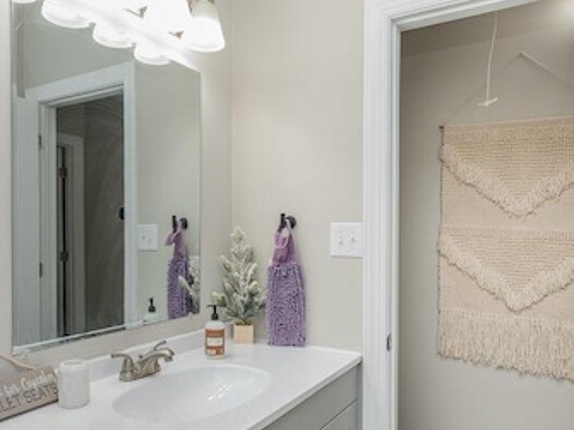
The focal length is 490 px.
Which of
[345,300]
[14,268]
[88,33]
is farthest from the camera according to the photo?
[345,300]

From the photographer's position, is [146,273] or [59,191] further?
[146,273]

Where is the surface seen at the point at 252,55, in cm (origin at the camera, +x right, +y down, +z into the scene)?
(-14, -62, 196)

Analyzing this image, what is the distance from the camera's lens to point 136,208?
155cm

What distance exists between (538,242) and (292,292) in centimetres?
128

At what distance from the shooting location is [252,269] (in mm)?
1817

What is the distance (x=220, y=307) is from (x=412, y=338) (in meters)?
1.24

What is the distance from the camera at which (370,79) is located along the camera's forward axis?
1.70m

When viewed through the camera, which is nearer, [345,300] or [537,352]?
[345,300]

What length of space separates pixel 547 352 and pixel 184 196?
180cm

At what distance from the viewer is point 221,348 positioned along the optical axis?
162cm

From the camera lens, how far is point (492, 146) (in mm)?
2456

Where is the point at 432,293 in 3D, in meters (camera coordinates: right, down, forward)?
(0.74, 0.41, 2.58)

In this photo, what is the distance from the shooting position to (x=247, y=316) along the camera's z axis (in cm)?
181

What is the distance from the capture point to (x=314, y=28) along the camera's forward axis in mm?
1840

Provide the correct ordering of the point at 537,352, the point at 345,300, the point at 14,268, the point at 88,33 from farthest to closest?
the point at 537,352 → the point at 345,300 → the point at 88,33 → the point at 14,268

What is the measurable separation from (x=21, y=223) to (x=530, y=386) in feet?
7.51

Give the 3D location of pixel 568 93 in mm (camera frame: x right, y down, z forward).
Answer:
(1235, -532, 2333)

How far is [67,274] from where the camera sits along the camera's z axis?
130 centimetres

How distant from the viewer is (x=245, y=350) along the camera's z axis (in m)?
1.73

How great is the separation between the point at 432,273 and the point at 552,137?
818mm

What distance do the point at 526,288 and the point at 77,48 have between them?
2124 mm

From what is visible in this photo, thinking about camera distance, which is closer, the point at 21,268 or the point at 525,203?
the point at 21,268
